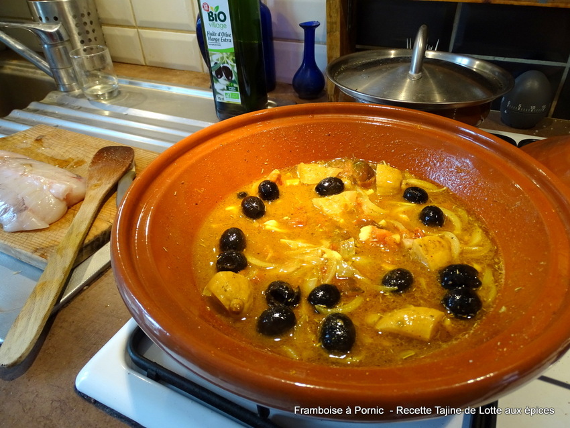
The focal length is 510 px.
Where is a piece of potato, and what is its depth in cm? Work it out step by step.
Position in the image: (412, 322)
Edge pixels: (376, 323), (440, 321)
Apparent span = sqrt((440 - 376)**2 + (323 - 321)**2) = 64 px
Physical span ~ 4.8 cm
Distance from the camera = focal length * physical span / apparent span = 510 * 4.8 / 64 = 38.2 cm
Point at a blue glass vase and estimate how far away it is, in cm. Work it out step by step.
Position in the image: (308, 67)
Edge pixels: (308, 98), (310, 21)
Apparent span = sqrt((310 - 308)**2 + (98 - 21)**2) = 77 px
Physical span ~ 11.2 cm
Distance from the camera = focal length * physical span / apparent span = 510 * 11.2 / 77 = 74.2 cm
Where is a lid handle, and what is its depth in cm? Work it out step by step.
Position in the image: (418, 54)
Edge pixels: (413, 80), (424, 24)
Apparent span = sqrt((424 - 413)**2 + (80 - 24)**2) = 57 px
Physical span ~ 6.1 cm
Distance from the camera = focal length * physical span / apparent span = 510 * 6.1 / 57 = 54.6 cm
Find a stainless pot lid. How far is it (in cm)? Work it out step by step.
Position in the image: (418, 78)
Edge pixels: (326, 71), (512, 83)
Apparent span = sqrt((512 - 326)**2 + (83 - 71)**2) = 186 px
Physical span ~ 20.8 cm
Distance from the camera = focal length * physical span / apparent span = 510 * 20.8 / 186 = 57.0 cm
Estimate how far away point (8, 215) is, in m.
0.55
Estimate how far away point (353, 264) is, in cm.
44.2
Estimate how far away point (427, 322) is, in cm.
37.3
